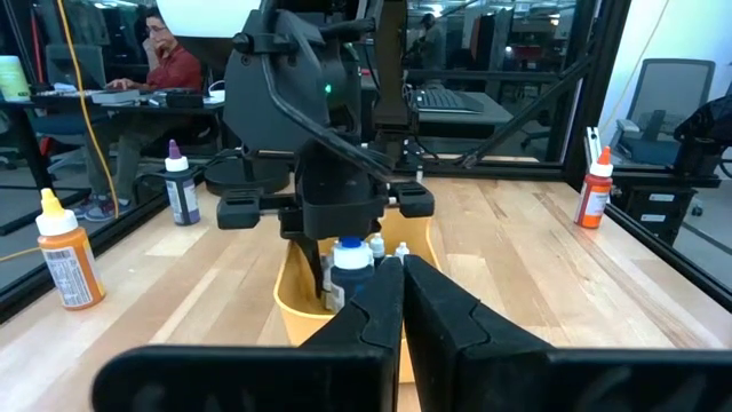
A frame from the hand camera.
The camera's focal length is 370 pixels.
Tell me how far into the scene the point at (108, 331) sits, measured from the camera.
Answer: about 13.1 in
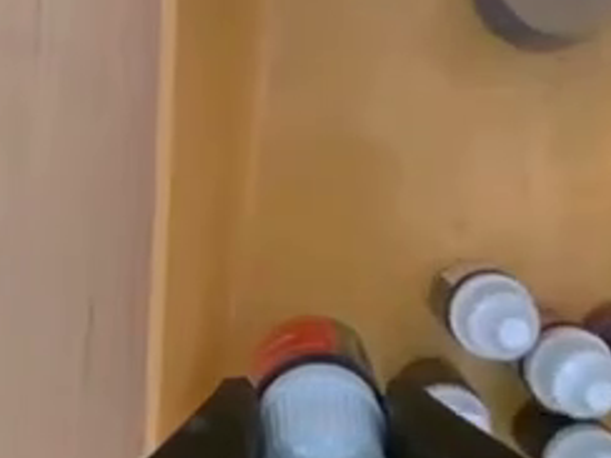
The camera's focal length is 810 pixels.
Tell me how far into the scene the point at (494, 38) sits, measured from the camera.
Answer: about 8.0 in
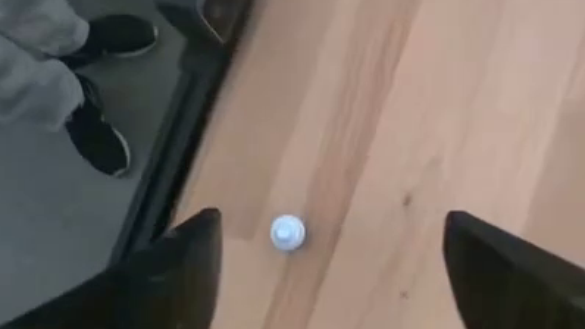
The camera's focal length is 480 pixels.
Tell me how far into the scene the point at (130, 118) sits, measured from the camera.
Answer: about 40.7 in
